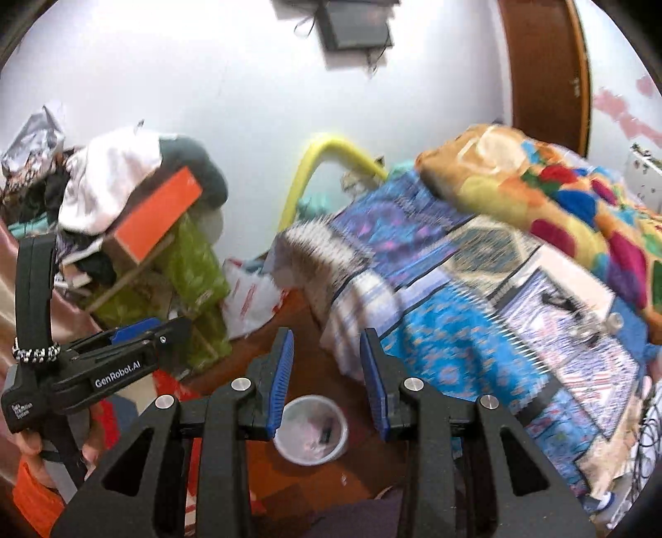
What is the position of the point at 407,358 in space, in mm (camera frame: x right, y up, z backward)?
(137, -138, -385)

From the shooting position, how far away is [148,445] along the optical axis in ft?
0.165

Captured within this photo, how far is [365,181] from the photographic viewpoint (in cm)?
141.6

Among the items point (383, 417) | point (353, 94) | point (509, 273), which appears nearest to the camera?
point (383, 417)

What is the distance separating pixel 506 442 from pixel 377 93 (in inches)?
61.08

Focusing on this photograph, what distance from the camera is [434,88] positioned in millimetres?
1308

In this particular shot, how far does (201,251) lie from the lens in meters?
0.670

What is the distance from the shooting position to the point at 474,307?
0.371 m

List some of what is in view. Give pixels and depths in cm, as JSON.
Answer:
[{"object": "orange box", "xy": [159, 217], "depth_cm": 50.1}, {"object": "white plastic bag", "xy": [252, 296], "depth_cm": 100.4}, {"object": "patterned blue cover", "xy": [475, 331], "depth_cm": 34.0}]

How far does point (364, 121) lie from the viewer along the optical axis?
1.216 meters

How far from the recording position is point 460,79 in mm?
1362

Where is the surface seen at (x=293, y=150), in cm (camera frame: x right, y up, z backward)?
(-14.2, 59.1, -111.4)

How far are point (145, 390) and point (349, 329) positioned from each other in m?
0.618

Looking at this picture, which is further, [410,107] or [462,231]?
[410,107]

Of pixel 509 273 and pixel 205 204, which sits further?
pixel 205 204

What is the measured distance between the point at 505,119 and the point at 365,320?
3024mm

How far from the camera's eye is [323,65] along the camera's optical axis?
3.053 ft

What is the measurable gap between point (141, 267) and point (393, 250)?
0.618 metres
